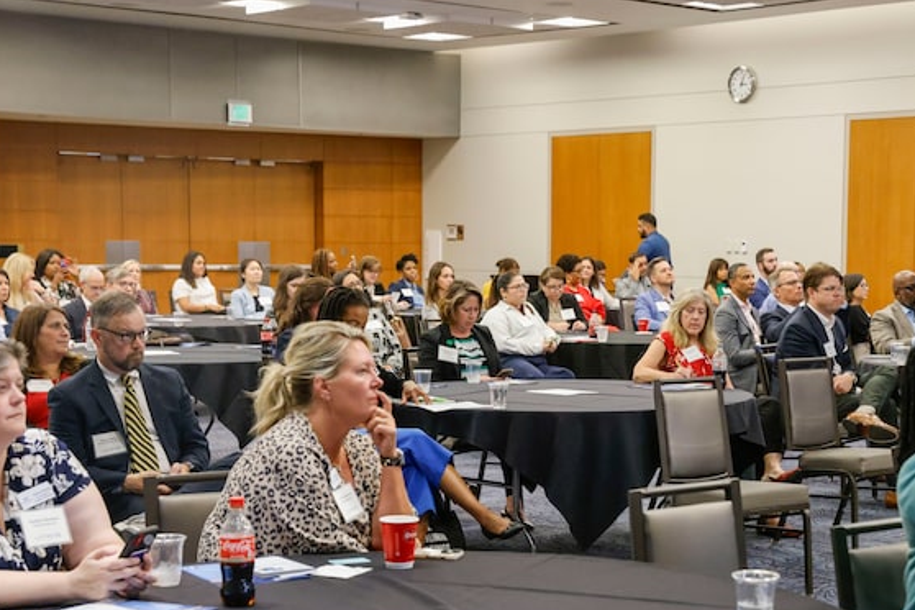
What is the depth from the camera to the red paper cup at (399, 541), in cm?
339.3
